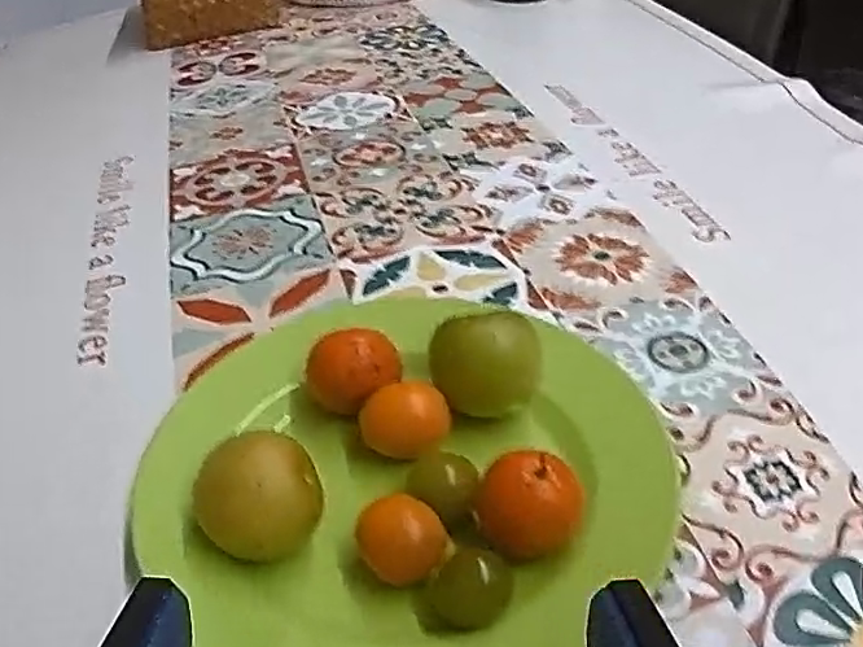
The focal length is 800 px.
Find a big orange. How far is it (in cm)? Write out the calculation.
Position in the image: (530, 495)
Opposite edges: (498, 458), (559, 549)
Apparent size = √((559 - 498)² + (549 - 458)²) = 110 px
Physical size ≈ 4.0 cm
Distance from the camera = focal length × physical size / apparent size = 800 × 4.0 / 110 = 29.1 cm
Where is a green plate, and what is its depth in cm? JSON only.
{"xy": [307, 630], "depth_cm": 27.4}
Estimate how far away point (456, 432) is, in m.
0.346
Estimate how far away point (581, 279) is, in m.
0.436
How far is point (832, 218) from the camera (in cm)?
47.6
